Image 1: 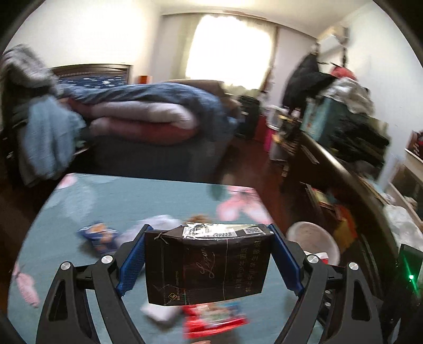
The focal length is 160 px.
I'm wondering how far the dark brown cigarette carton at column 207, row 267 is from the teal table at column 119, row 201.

about 12.1 in

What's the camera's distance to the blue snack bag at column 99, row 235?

about 8.2 in

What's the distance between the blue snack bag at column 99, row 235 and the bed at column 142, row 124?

about 19.7 in

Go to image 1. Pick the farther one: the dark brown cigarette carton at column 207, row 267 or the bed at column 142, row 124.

the bed

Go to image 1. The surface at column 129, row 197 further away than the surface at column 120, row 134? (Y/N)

N

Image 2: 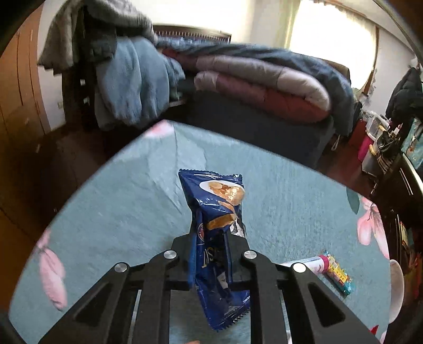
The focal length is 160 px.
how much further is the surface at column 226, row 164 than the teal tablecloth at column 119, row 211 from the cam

about 3.3 in

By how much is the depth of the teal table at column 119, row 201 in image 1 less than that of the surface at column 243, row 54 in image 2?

5.0 in

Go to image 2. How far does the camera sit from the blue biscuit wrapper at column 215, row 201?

about 4.2 in

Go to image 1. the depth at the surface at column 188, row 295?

about 3.5 in

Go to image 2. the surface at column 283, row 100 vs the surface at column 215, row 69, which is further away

the surface at column 215, row 69

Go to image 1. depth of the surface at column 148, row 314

about 6.1 in

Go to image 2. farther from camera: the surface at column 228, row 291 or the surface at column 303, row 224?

the surface at column 303, row 224

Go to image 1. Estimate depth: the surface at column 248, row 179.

about 63.7 in

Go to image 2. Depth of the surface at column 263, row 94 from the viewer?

about 17.6 in

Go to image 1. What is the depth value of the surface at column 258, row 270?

about 3.9 in

